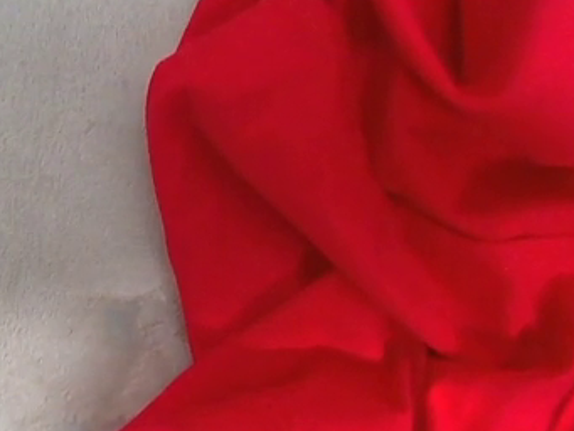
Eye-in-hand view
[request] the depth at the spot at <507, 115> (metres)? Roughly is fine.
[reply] Maybe 0.13 metres.
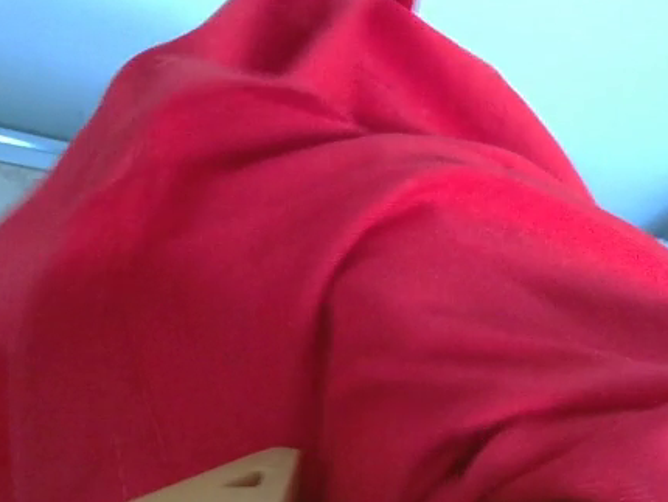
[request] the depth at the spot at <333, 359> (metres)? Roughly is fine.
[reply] Maybe 0.10 metres.
